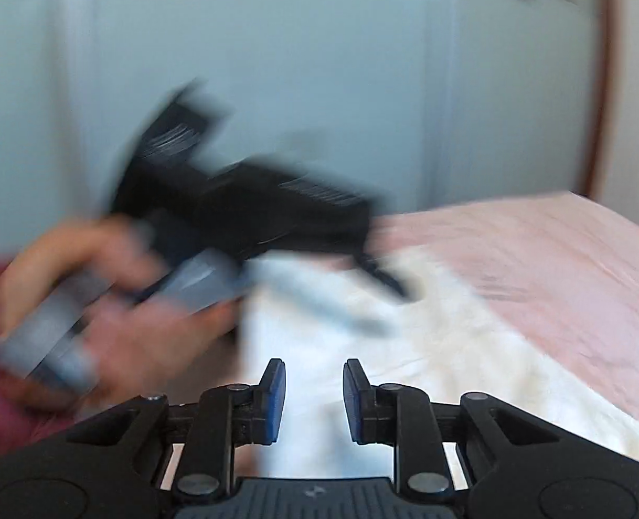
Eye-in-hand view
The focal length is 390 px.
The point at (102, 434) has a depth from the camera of 72 millimetres.
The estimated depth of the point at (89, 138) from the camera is 604 millimetres.
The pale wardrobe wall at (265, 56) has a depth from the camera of 672 millimetres.
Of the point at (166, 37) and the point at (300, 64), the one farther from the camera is the point at (300, 64).
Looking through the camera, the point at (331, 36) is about 705 millimetres away.
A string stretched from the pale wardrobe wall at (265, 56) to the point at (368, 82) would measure 230 millimetres.
